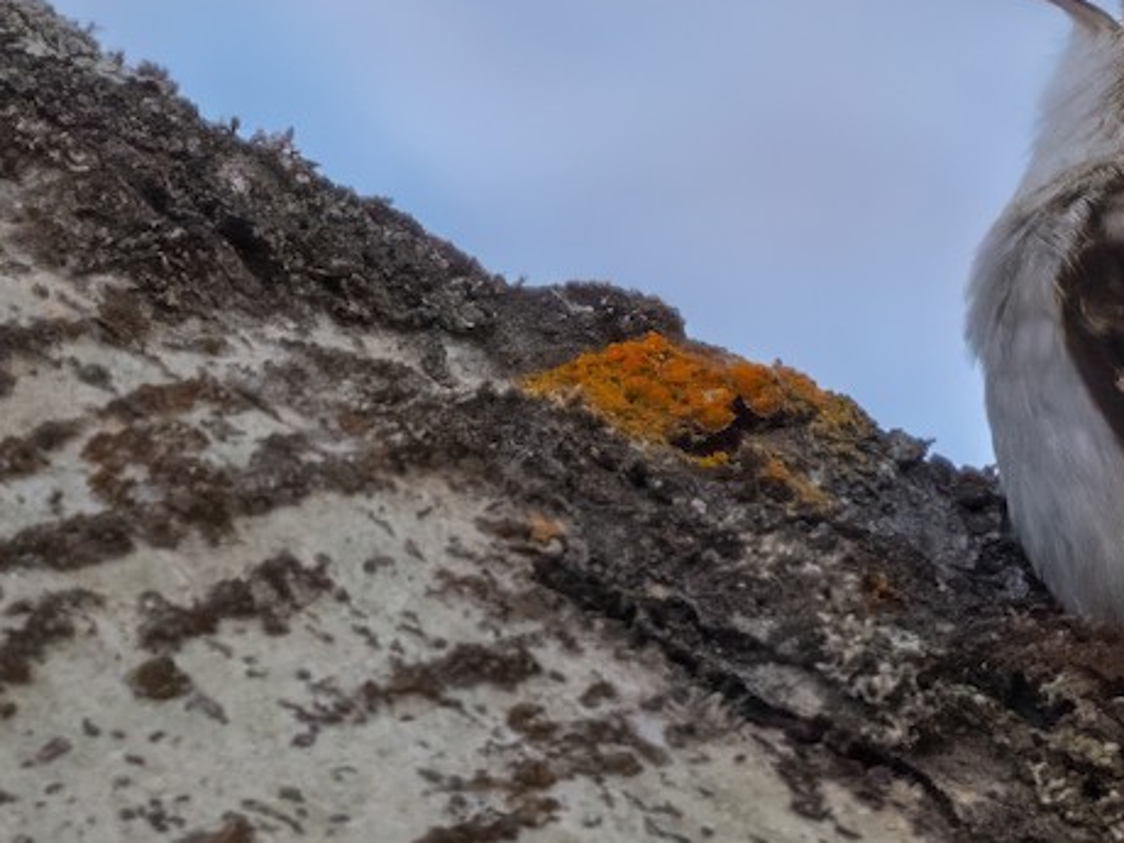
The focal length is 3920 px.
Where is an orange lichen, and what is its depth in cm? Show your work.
Position in the image: (700, 397)
Edge pixels: (526, 379), (866, 426)
Size in the image = √((866 − 526)² + (426 − 379)²) = 343 px
Physical size ≈ 2.5 cm
Distance from the camera = focal length × physical size ÷ size in the image = 3920 × 2.5 ÷ 343 = 28.6 cm
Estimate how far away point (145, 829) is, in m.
0.225
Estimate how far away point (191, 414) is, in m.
0.248
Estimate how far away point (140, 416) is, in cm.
24.6
